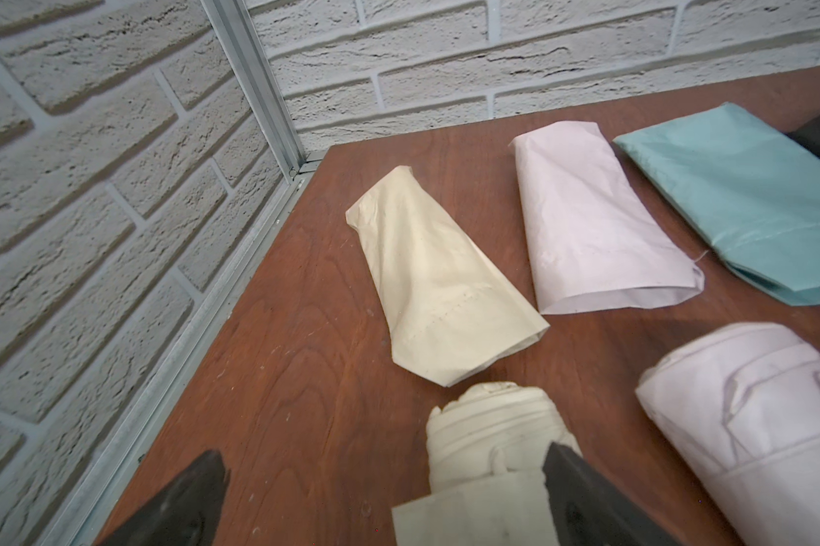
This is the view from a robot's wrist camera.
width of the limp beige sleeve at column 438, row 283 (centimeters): 7.8
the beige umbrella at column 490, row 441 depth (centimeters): 12.8
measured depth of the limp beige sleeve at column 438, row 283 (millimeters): 207
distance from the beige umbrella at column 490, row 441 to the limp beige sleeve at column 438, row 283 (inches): 3.8
